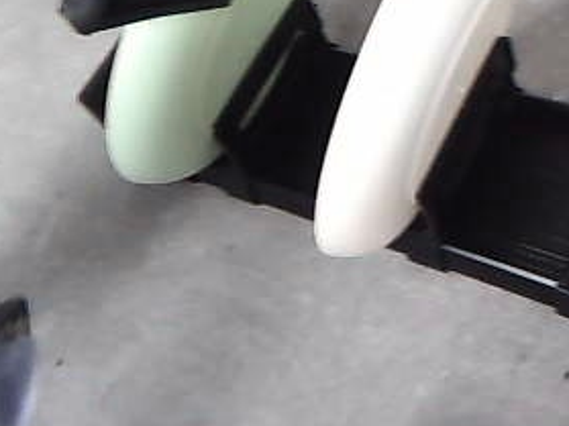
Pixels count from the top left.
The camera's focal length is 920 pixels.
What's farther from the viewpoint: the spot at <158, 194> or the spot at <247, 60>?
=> the spot at <158, 194>
